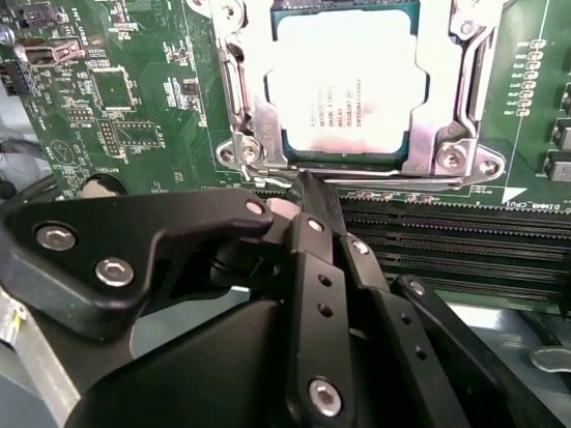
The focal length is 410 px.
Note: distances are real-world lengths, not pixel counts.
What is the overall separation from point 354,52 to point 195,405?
0.342 ft

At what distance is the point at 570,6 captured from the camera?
0.108 meters

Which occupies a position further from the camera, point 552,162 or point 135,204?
point 552,162

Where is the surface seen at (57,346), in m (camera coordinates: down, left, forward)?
(0.022, 0.037, 0.066)

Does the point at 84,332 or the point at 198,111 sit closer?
the point at 84,332

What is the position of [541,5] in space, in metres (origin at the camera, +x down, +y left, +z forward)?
(-0.055, -0.068, 0.110)

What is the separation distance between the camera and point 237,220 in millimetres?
107

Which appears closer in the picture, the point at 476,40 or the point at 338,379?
the point at 338,379

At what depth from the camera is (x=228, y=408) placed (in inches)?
2.51

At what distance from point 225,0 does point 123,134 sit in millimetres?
75

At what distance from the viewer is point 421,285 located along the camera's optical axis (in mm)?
123

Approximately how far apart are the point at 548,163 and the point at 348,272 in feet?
0.243

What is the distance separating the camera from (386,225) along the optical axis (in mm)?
159

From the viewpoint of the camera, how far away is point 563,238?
0.140 metres

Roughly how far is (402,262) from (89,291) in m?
0.127

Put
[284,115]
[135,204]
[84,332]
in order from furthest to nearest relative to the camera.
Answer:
[284,115] → [135,204] → [84,332]

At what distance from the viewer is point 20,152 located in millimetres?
220

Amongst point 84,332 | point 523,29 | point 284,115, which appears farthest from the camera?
point 284,115

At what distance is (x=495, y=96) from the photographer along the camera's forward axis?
125mm

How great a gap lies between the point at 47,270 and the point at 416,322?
0.079 metres

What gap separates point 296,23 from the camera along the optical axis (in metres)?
0.123

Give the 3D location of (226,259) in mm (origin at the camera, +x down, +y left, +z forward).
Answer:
(13, 16, 113)
